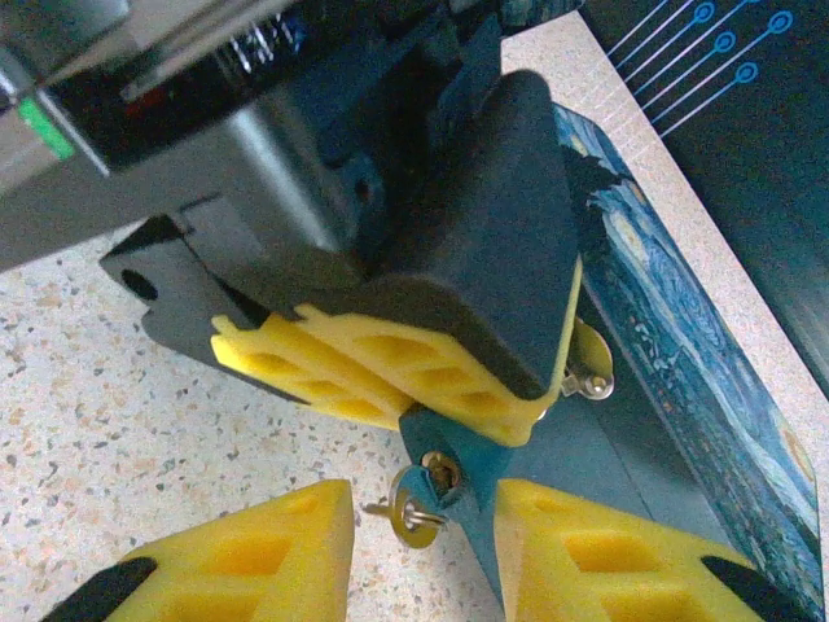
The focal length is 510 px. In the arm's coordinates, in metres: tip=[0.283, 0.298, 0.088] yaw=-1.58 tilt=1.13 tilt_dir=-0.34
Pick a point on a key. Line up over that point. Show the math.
Key: pixel (417, 509)
Going straight down, the gripper lands at: (421, 505)
Error right in the image ≈ 0.000 m
Error up in the image ≈ -0.001 m
Image right, in the arm's axes = (cos(yaw), sin(yaw)) = (cos(-1.58), sin(-1.58)) = (-0.009, -1.000)
Image up, in the arm's axes = (-sin(yaw), cos(yaw)) = (1.000, -0.009)
Move = error right × image right + error up × image up = 0.000 × (-0.009, -1.000) + (-0.001) × (1.000, -0.009) = (-0.001, 0.000) m
Goal = tip + move = (0.283, 0.298) + (-0.001, 0.000) = (0.282, 0.298) m
Length of the move = √((-0.001)² + 0.000²) = 0.001 m
Lined up to begin with (within 0.02 m)? 0.001 < 0.02, so yes
